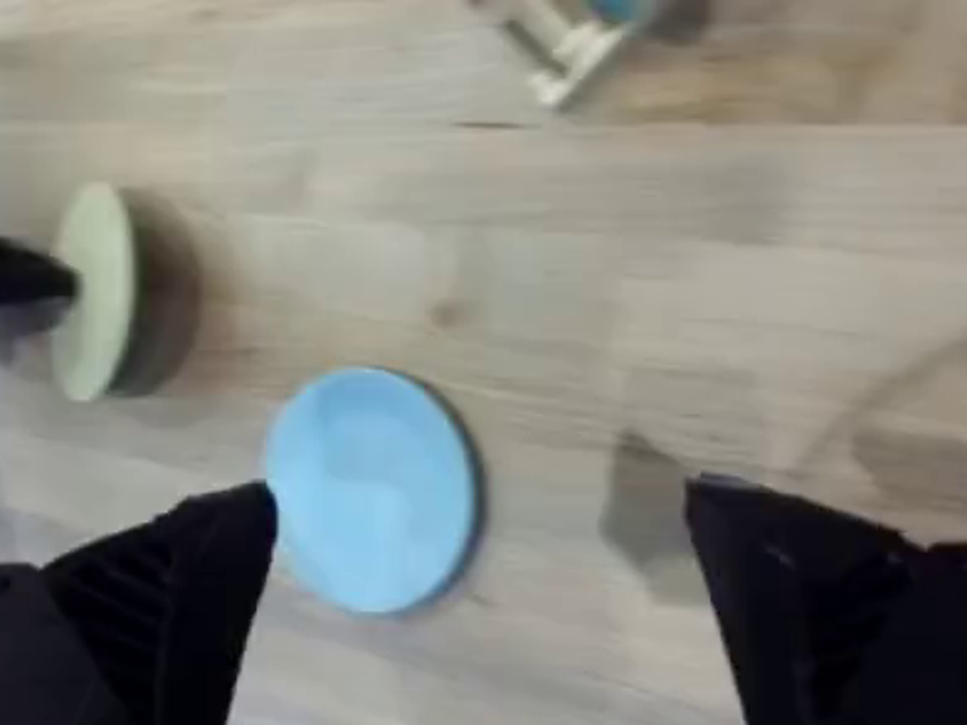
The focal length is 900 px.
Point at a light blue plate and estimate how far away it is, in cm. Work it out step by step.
Position in the image: (373, 489)
Edge pixels: (346, 367), (405, 609)
Size in pixels = sqrt((405 - 346)**2 + (609 - 367)**2) = 249 px
Physical size ~ 11.6 cm
Depth = focal length * physical size / size in pixels = 900 * 11.6 / 249 = 41.9 cm
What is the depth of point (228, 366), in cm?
46.5
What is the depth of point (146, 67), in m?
0.48
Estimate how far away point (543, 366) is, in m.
0.39
